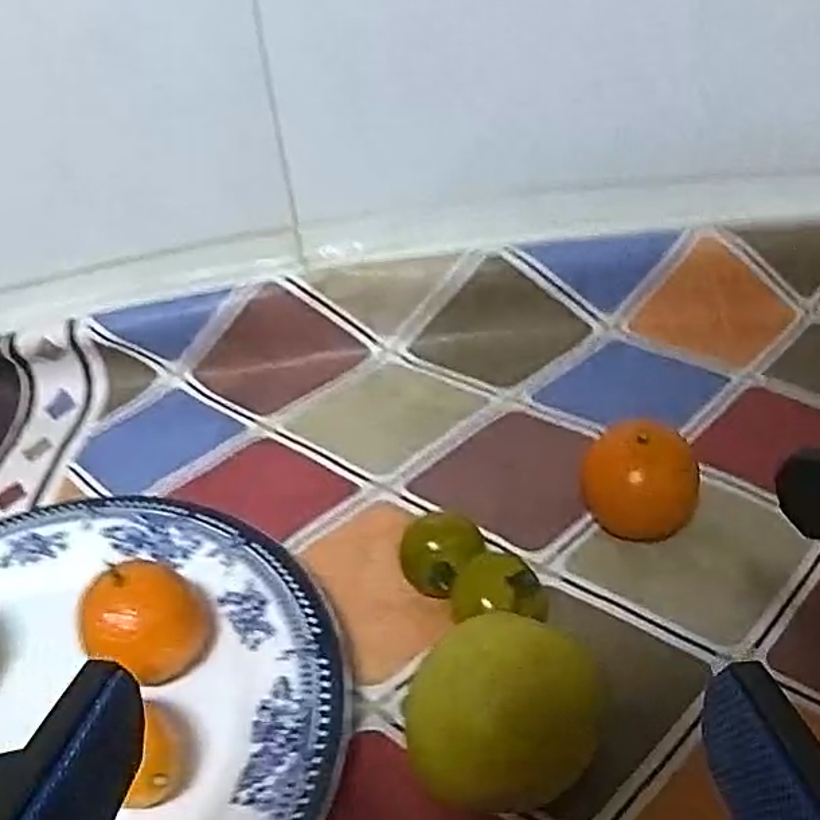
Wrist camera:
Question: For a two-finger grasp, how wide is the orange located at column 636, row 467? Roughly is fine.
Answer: I'd say 4 centimetres.

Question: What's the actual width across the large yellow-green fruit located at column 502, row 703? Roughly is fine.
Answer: It measures about 5 centimetres.

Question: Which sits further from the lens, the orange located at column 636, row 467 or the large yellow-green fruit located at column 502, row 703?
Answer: Looks like the orange.

